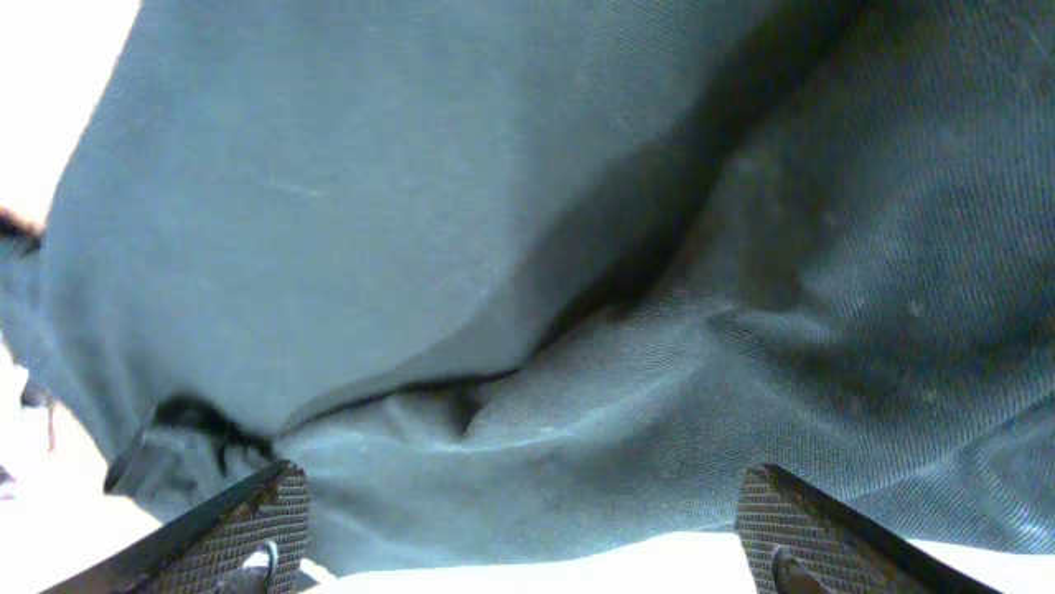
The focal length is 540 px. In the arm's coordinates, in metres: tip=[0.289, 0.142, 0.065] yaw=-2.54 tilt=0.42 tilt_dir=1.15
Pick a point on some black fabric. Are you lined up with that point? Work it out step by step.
Black fabric: pixel (557, 256)
Spot straight below the gripper: (620, 269)
Gap right in the picture: about -0.019 m
Gap up in the picture: about -0.001 m
Picture right, in the arm's axes = (cos(yaw), sin(yaw)) = (cos(-2.54), sin(-2.54)) = (-0.824, -0.566)
Picture up, in the arm's axes = (-sin(yaw), cos(yaw)) = (0.566, -0.824)
Move = gap right * picture right + gap up * picture up = -0.019 * (-0.824, -0.566) + (-0.001) * (0.566, -0.824) = (0.015, 0.012) m
Goal = tip + move = (0.289, 0.142) + (0.015, 0.012) = (0.304, 0.154) m
Length of the move = sqrt(0.015^2 + 0.012^2) = 0.019 m
Lined up (within 0.02 m)? 0.019 < 0.02, so yes
